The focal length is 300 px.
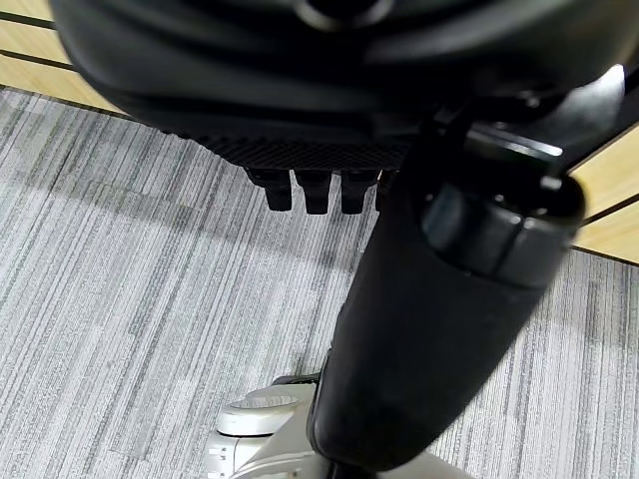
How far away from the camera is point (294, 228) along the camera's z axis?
0.67 meters

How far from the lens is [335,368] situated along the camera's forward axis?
74mm

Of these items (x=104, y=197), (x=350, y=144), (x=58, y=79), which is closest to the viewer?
(x=350, y=144)

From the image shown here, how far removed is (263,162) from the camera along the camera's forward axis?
84 mm

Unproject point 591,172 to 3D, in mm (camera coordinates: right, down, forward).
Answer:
(347, -110, 418)

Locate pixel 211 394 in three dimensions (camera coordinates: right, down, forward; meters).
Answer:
(-0.242, 0.273, 0.586)

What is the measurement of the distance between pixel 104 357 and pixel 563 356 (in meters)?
0.94

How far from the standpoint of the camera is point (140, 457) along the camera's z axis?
555 mm

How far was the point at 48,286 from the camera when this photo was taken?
2.014 ft

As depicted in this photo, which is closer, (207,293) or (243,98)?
(243,98)

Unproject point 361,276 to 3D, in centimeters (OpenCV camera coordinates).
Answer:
(0.5, 0.5, 6.5)

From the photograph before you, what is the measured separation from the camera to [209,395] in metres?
0.58

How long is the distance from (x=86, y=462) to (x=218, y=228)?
49.4 cm

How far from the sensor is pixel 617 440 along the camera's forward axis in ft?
2.06

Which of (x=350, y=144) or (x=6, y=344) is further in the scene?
(x=6, y=344)

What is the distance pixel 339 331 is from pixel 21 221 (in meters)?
0.89

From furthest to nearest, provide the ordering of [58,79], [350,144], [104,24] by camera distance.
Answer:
[58,79] → [350,144] → [104,24]

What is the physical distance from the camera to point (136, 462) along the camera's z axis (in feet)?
1.81

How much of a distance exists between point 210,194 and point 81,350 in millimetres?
398

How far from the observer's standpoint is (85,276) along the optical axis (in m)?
0.62

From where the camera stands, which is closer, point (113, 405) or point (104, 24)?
point (104, 24)

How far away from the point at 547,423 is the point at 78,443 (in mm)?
911

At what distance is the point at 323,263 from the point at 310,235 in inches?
2.85
